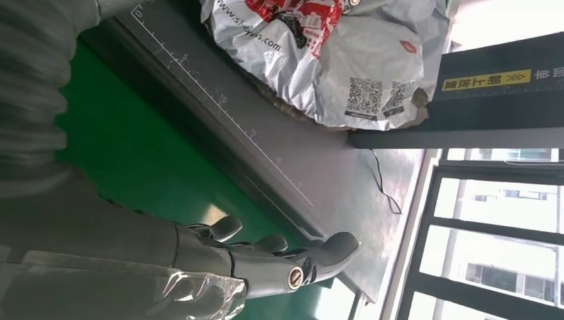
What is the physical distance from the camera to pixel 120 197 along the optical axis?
1.028ft

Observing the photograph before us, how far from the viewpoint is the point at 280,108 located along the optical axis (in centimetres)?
35.8

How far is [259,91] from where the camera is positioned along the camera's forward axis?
1.096 feet

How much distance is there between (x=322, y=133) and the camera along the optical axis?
0.43m

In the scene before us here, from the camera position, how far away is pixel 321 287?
0.60 m
